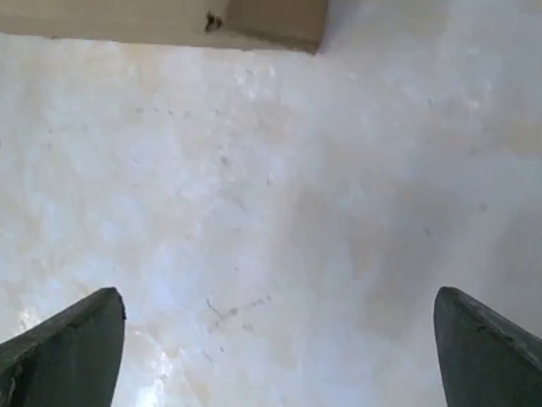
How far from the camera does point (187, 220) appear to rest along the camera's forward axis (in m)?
0.229

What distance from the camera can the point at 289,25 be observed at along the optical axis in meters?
0.170

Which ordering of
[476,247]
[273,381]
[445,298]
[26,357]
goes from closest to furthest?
[26,357]
[445,298]
[476,247]
[273,381]

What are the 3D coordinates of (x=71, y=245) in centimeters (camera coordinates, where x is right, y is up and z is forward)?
(-8.6, -1.8, 26.0)

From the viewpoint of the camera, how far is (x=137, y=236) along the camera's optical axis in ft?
0.794

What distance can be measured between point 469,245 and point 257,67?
92 millimetres

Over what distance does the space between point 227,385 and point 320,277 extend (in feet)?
0.203

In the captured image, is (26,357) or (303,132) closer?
(26,357)

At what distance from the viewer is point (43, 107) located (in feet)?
0.837

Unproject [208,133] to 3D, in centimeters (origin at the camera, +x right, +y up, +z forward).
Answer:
(-2.3, 2.5, 21.9)

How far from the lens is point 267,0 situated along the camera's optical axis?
0.157 meters

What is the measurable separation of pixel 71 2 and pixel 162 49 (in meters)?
0.065

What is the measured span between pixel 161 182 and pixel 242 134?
1.62 inches

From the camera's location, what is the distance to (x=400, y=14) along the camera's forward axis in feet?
0.595

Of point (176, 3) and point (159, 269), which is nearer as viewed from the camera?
point (176, 3)

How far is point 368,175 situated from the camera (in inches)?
7.62

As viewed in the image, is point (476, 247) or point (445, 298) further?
point (476, 247)

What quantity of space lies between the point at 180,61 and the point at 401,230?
0.101 meters

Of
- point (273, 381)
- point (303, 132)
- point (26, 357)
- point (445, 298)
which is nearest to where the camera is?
point (26, 357)

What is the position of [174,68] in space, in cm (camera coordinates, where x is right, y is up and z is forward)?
(-3.5, 4.9, 22.2)

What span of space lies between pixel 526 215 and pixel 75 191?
0.580 ft

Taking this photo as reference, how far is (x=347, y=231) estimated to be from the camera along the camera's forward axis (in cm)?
20.0

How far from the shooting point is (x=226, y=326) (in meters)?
0.229
